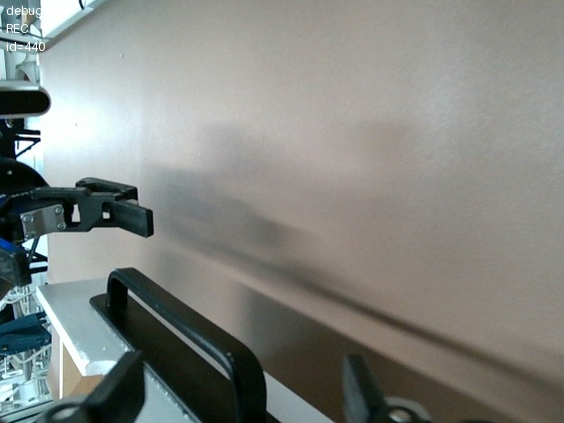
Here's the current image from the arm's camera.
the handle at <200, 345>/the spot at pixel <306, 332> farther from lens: The spot at pixel <306, 332>
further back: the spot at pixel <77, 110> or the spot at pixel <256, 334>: The spot at pixel <77, 110>
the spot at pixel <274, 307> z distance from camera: 37 cm
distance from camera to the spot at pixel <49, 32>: 101 cm
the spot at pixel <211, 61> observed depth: 43 cm
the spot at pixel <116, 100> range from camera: 66 cm
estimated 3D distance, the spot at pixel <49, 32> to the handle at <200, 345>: 114 cm
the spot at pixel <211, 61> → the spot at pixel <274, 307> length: 27 cm
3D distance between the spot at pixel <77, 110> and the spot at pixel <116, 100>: 26 cm
